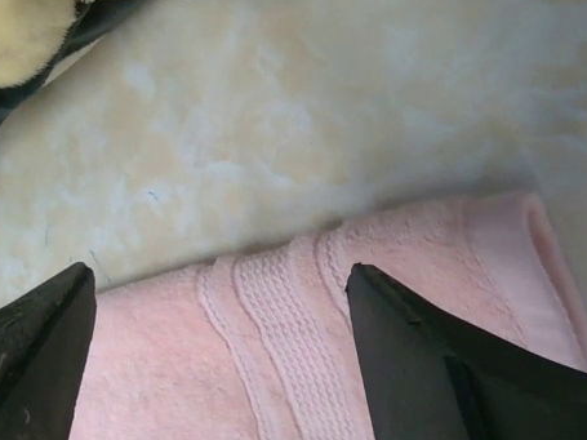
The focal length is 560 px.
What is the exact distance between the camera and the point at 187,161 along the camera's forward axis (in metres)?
0.254

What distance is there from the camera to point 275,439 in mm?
250

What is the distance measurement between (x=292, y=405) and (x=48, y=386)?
150 millimetres

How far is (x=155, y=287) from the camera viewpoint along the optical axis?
28.1 centimetres

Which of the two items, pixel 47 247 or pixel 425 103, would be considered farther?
pixel 47 247

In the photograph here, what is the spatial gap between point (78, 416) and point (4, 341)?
0.292 meters

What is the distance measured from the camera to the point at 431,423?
0.093m

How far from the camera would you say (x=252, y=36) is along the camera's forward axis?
222mm

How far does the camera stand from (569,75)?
16.2 centimetres

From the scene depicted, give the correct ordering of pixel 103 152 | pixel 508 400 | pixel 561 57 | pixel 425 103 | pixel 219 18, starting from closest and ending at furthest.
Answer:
1. pixel 508 400
2. pixel 561 57
3. pixel 425 103
4. pixel 219 18
5. pixel 103 152

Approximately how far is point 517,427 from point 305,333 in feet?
0.544

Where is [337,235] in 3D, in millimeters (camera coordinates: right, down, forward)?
(16, 6, 214)

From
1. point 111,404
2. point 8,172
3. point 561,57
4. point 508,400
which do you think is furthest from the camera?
point 8,172

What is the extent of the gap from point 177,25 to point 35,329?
18.1cm

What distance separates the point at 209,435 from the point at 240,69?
175mm

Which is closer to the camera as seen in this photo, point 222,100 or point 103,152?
point 222,100

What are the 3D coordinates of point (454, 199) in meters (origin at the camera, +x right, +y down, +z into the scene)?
(0.052, -0.007, 0.186)

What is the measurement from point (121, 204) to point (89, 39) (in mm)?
85

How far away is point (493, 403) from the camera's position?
73 millimetres

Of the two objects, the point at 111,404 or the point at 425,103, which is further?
the point at 111,404

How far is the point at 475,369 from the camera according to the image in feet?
0.270

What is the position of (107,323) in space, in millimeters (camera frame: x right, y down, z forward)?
(-106, 58, 309)

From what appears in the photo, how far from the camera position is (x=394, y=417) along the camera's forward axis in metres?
0.113
